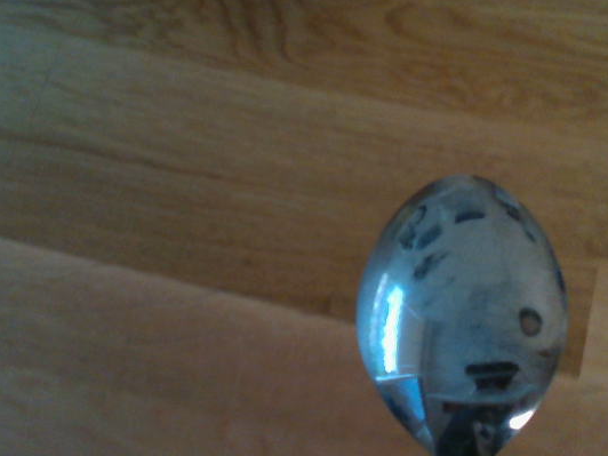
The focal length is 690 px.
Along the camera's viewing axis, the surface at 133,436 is 28.0 cm out.
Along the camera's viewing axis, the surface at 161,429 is 27.9 cm out.
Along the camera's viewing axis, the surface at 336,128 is 30.6 cm out.
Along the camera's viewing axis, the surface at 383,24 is 31.7 cm out.
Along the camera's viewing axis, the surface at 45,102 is 32.2 cm out.
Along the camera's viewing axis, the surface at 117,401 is 28.4 cm out.
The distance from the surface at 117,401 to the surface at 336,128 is 14.8 cm.
